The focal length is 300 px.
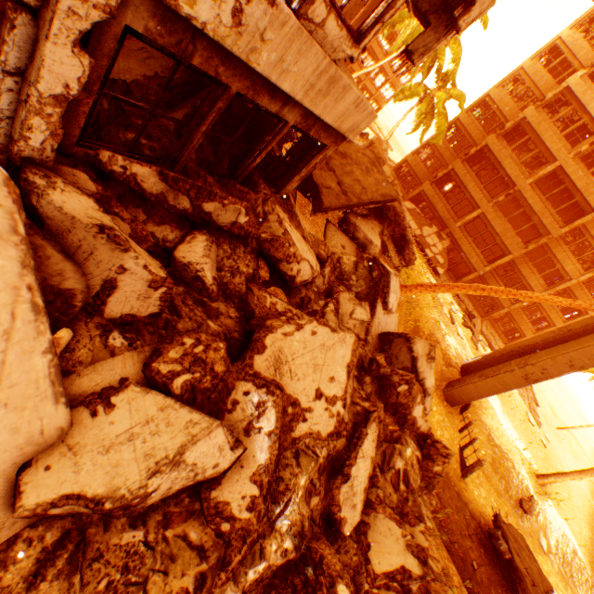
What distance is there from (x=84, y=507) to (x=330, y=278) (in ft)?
20.7

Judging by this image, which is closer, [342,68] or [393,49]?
[342,68]

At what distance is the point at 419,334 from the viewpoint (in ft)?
58.1

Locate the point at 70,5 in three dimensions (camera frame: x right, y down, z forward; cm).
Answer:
(-174, -224, 228)

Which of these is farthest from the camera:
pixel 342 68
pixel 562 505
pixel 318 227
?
pixel 562 505

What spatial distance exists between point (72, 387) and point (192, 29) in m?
3.92

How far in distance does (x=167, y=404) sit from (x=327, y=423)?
231 cm

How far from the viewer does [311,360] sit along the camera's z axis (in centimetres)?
457

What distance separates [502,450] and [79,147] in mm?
23910

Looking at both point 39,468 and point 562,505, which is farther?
point 562,505

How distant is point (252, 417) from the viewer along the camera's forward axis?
387cm

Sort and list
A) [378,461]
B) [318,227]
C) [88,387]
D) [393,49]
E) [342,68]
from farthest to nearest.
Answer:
[393,49] > [318,227] > [342,68] > [378,461] > [88,387]

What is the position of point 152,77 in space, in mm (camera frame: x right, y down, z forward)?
(-2733, -4157, 5625)

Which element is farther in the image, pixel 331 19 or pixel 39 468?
pixel 331 19

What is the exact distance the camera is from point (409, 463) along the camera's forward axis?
5.55 meters

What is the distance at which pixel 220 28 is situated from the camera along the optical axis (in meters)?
3.03

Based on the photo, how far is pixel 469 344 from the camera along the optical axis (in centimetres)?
2394

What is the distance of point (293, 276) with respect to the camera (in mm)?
5871

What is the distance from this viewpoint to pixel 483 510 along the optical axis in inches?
572

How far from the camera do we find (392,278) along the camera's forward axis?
7914 mm

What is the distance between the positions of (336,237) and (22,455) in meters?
8.69

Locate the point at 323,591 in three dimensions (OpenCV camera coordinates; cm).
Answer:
(30, 332, 335)

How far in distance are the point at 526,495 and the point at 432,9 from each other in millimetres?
23856
